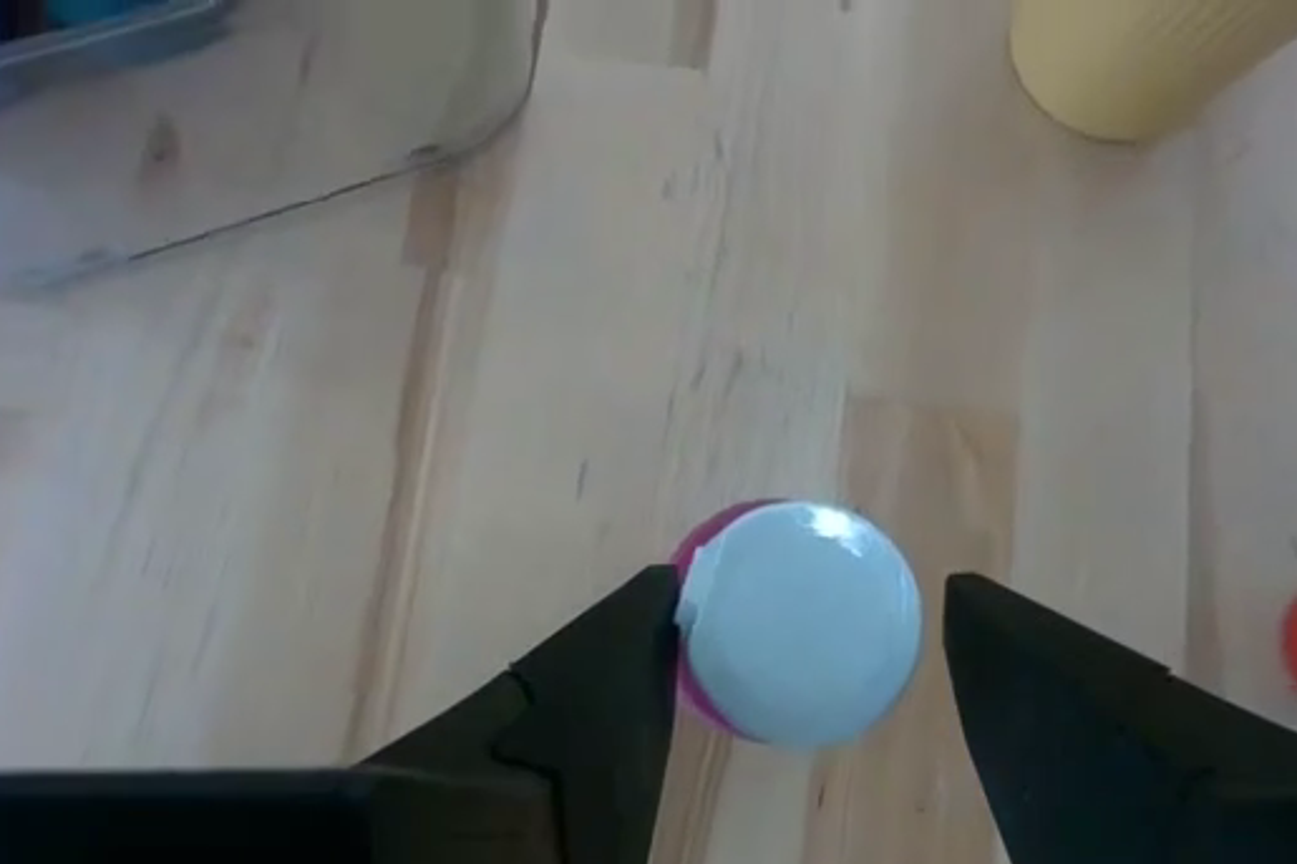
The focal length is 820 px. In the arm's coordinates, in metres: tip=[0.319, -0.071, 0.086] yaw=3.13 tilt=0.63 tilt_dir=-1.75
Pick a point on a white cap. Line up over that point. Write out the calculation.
White cap: at (797, 613)
Where the gripper would land: (814, 603)
Error right in the picture ≈ -0.005 m
Error up in the picture ≈ -0.002 m
Picture right, in the arm's axes = (cos(yaw), sin(yaw)) = (cos(3.13), sin(3.13)) = (-1.000, 0.012)
Picture up, in the arm's axes = (-sin(yaw), cos(yaw)) = (-0.012, -1.000)
Move = error right × picture right + error up × picture up = -0.005 × (-1.000, 0.012) + (-0.002) × (-0.012, -1.000) = (0.005, 0.002) m
New position = tip + move = (0.319, -0.071) + (0.005, 0.002) = (0.324, -0.069) m
Distance to move = √(0.005² + 0.002²) = 0.005 m
Lined up before moving (within 0.02 m)? 0.005 < 0.02, so yes
